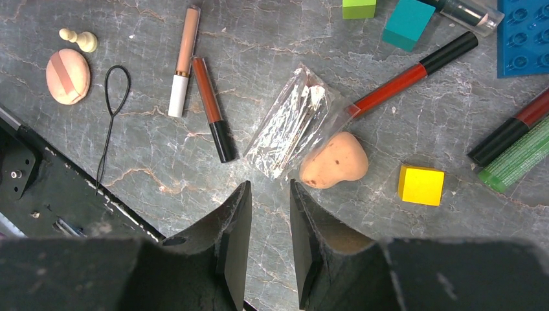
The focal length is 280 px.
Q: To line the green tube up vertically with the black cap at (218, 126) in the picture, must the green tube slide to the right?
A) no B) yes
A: A
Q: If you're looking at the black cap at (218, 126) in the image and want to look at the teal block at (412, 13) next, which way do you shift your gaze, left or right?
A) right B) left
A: A
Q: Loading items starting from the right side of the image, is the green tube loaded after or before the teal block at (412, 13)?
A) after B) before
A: B
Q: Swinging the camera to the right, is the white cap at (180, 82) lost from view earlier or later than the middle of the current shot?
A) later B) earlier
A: B
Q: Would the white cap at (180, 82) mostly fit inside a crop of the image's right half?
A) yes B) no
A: B
